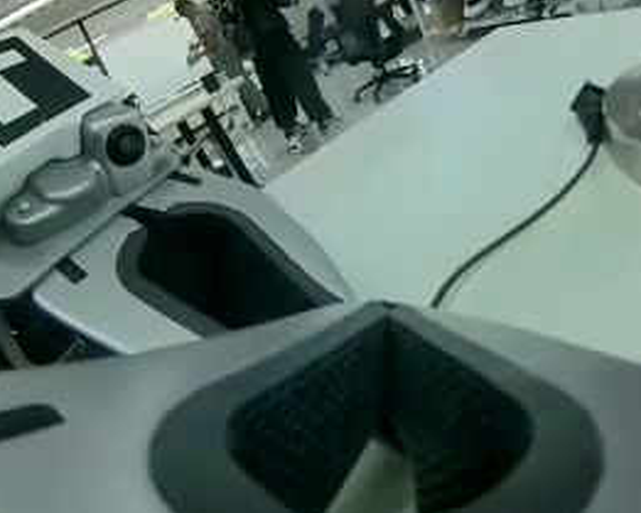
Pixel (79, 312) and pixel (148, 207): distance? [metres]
Roughly 0.055 metres.
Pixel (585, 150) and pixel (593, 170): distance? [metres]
Roughly 0.023 metres.
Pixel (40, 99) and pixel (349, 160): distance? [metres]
Roughly 0.279 metres.
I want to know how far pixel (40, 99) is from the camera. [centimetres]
Roughly 13.7 centimetres.
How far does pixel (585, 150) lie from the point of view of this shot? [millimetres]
Roughly 199 millimetres.
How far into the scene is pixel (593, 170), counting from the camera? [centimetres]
Roughly 18.6 centimetres.
